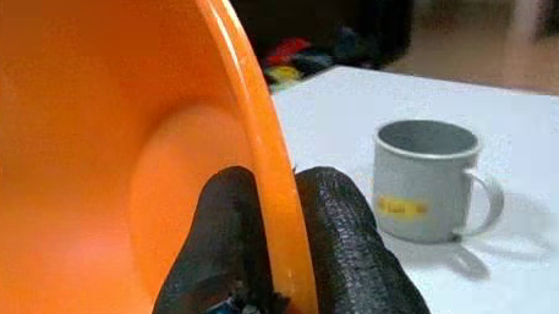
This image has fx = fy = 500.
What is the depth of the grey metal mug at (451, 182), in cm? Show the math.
True size ~ 9.8 cm
Edge pixels: (373, 179), (498, 185)
Size in the image = sqrt((498 - 373)**2 + (185 - 179)**2) = 125 px
Distance = focal length * true size / size in the image = 500 * 9.8 / 125 = 39.2 cm
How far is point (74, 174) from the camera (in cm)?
17.9
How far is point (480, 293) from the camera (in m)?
0.363
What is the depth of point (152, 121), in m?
0.154
